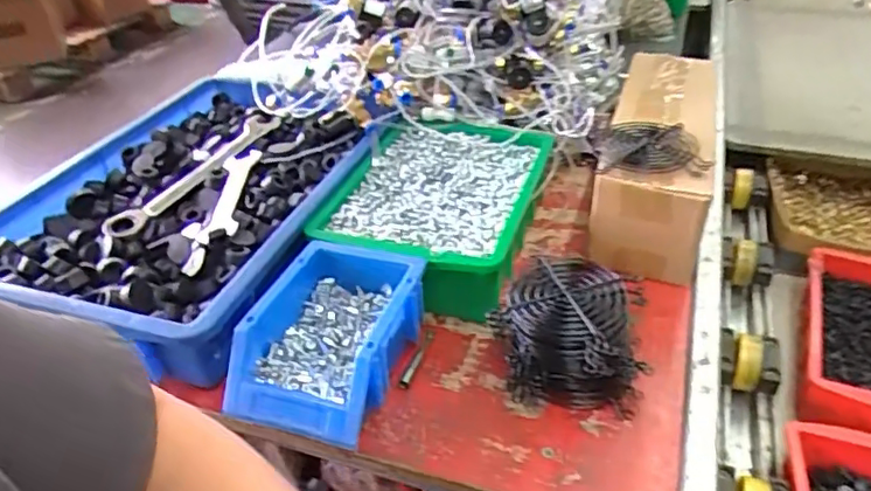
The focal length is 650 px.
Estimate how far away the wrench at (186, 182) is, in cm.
67.3
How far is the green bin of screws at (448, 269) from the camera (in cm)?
64.1
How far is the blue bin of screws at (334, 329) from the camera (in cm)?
50.6
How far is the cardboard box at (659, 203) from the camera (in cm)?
69.0
